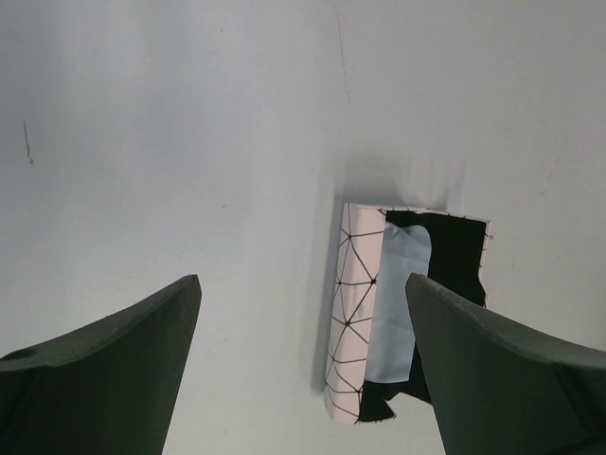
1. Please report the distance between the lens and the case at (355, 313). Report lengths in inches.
Approx. 10.2 inches.
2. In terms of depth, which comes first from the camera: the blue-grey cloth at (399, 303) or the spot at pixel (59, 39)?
The spot at pixel (59, 39).
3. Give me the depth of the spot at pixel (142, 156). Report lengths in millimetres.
Approx. 234 millimetres.
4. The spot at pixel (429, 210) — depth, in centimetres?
Approx. 28.3 centimetres.
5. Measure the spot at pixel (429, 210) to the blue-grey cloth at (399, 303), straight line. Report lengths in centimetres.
Approx. 7.5 centimetres.
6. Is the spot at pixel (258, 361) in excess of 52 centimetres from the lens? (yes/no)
No.
